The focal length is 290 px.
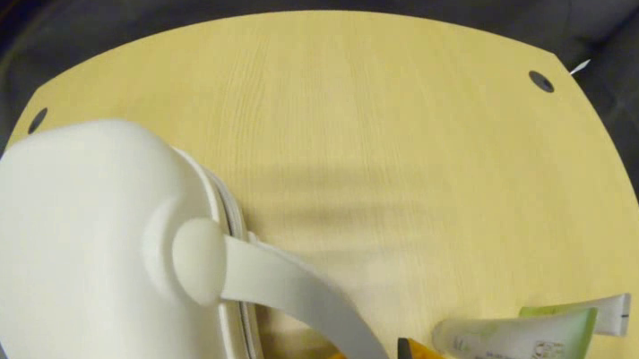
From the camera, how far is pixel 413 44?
0.341m

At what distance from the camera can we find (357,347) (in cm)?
8.3

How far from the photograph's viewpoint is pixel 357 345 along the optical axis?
0.083 meters

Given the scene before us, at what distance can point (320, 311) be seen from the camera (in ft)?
0.269

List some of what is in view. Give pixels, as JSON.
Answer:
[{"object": "pale wooden table", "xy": [385, 124]}, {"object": "smooth white plastic suitcase", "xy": [81, 286]}]

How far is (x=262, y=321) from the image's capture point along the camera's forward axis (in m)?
0.181

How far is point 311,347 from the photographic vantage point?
0.570ft

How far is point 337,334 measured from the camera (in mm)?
82
